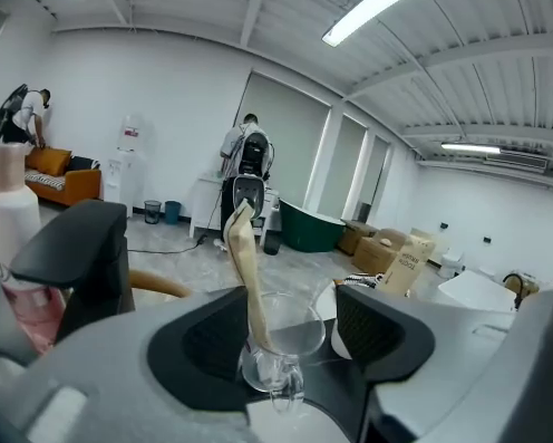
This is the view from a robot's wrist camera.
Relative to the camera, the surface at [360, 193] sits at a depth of 3.664 m.
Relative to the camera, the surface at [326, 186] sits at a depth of 3.193 m.
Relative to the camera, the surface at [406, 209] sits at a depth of 4.009 m.
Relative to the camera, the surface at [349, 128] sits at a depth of 2.978 m.
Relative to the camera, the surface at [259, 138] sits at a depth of 1.618 m.
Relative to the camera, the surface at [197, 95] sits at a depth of 1.994 m.
